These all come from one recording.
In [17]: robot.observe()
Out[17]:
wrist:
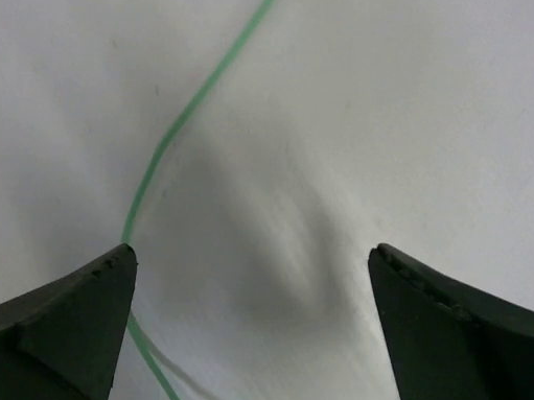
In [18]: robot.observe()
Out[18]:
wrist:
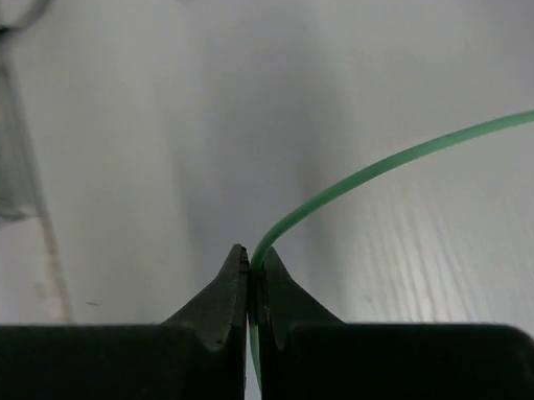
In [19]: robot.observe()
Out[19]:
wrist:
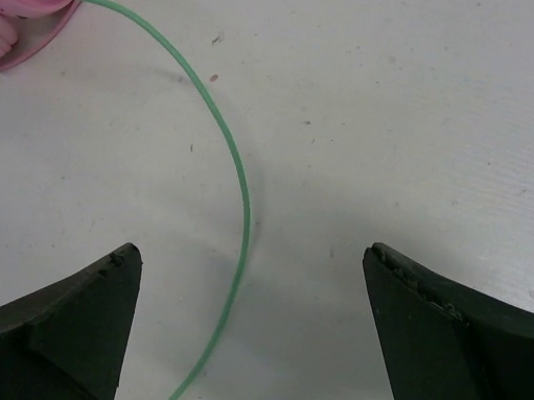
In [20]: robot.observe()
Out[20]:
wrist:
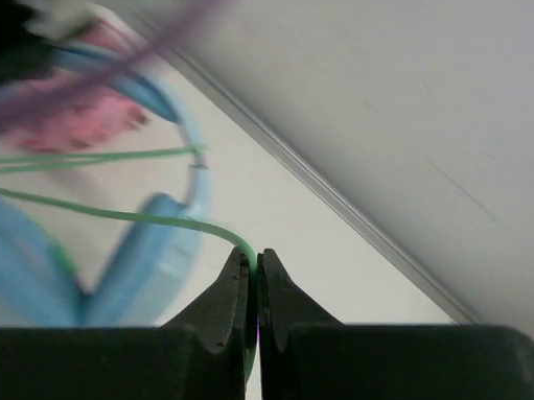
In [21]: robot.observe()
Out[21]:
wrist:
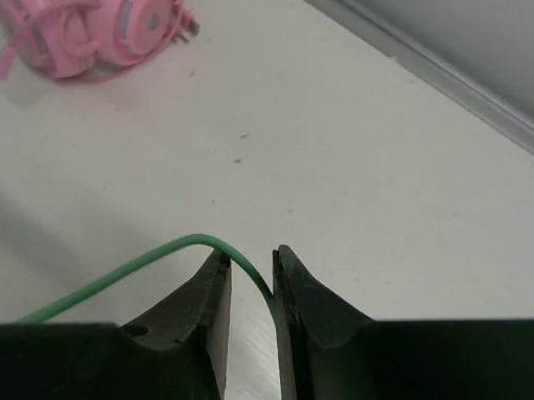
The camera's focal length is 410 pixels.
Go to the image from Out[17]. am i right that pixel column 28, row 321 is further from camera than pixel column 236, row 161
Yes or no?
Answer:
no
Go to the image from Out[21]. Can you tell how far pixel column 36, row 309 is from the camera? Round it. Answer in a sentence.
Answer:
The camera is 34 cm from pixel column 36, row 309.
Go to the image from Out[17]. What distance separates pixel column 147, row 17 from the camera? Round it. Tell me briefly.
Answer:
About 19 cm.
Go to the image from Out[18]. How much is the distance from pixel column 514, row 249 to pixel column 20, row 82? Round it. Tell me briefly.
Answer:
Close to 28 cm.
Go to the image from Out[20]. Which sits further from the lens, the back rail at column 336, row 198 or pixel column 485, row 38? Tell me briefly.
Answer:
Farther: the back rail at column 336, row 198
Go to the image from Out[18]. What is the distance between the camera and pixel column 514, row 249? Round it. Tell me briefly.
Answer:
Depth: 19 cm.
